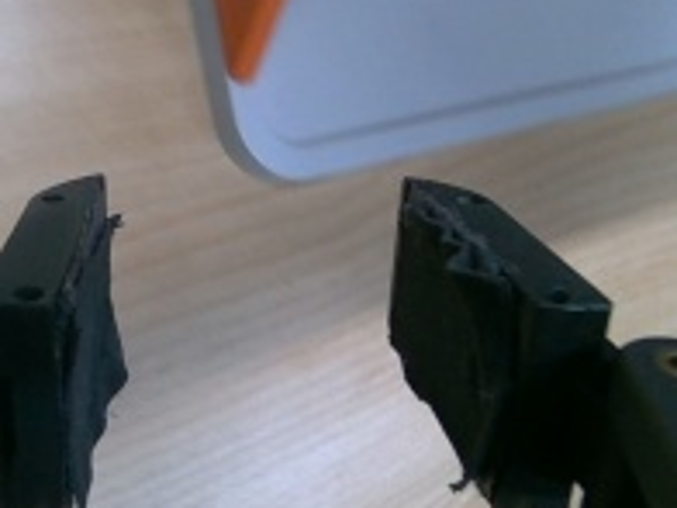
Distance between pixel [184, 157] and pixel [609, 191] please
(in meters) 0.174 m
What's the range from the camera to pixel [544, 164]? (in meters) 0.285 m
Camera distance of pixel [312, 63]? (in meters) 0.217 m
